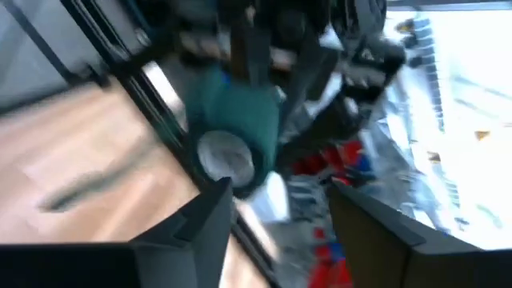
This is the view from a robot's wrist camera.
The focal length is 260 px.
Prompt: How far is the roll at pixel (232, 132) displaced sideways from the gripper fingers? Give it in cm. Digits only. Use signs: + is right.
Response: -2.3

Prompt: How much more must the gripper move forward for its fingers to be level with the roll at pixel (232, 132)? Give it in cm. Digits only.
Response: 2.5

